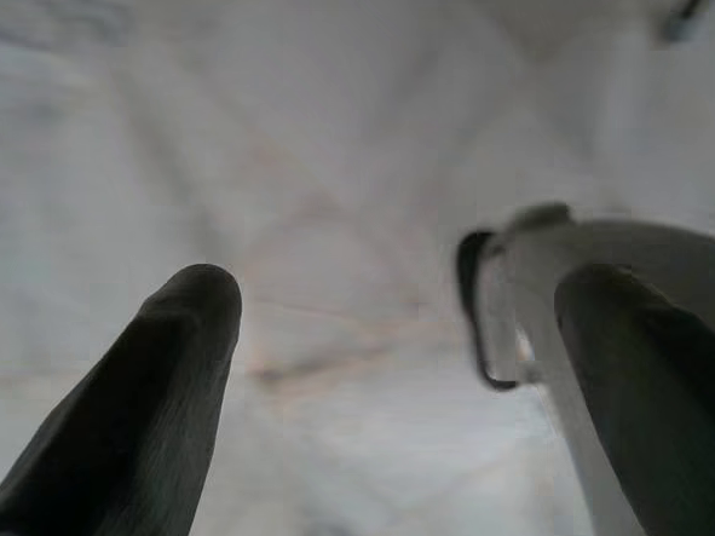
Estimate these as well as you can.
- straight-line distance pixel (271,228) to pixel (197,478) (cm): 52
- depth reading for pixel (666,36) (cm): 53
- distant one of pixel (290,526), pixel (197,478): pixel (290,526)
- camera-to-pixel (271,228) distance (cm): 59
- pixel (621,312) range from camera (cm): 8
